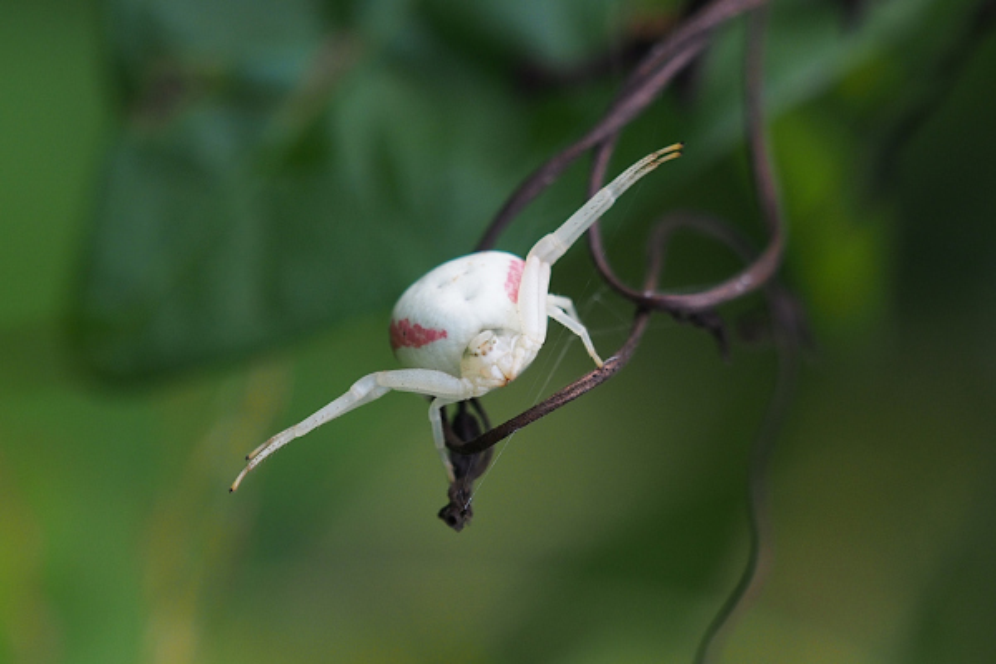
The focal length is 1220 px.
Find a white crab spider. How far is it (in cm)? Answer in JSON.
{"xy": [473, 322], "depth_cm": 5.4}
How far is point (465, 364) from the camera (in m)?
0.054
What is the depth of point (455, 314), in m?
0.054
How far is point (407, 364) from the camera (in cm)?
5.7
